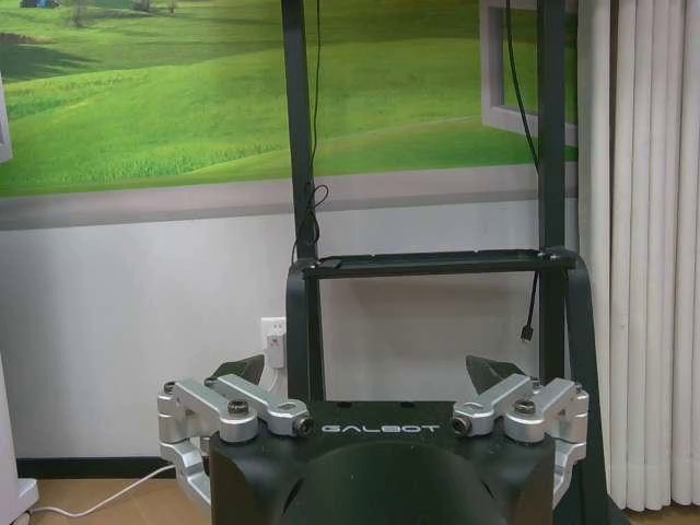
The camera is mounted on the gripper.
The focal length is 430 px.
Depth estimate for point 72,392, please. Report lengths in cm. About 115 cm
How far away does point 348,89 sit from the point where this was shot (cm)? About 101 cm
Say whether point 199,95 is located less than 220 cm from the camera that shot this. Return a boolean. True
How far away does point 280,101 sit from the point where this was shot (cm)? About 103 cm
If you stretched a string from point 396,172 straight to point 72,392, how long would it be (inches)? About 41 in
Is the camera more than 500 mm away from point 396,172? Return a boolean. True
